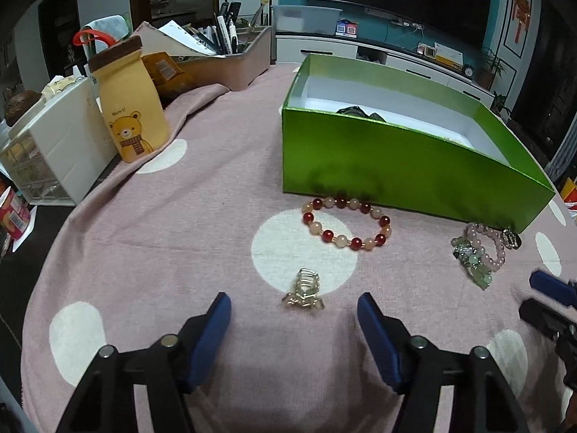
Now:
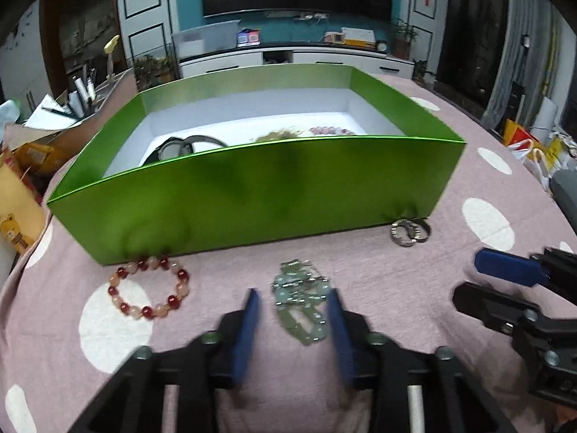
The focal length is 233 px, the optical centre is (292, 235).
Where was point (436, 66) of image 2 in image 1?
[513, 104]
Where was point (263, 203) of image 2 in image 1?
[459, 188]
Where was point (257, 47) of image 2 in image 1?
[354, 40]
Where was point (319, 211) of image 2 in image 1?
[477, 206]
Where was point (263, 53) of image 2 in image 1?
[358, 47]
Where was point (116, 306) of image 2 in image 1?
[313, 233]
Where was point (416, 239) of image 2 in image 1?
[513, 245]
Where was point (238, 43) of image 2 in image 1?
[336, 32]
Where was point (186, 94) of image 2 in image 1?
[352, 73]
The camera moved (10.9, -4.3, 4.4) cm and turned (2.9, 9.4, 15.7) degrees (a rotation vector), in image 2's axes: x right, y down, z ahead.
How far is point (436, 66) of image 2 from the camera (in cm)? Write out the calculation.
Match in image 1: (513, 104)
Lens distortion: too large to triangulate
Depth ≈ 180.4 cm
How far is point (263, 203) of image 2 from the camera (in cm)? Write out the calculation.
Match in image 1: (459, 188)
Lens distortion: too large to triangulate
Depth ≈ 12.5 cm
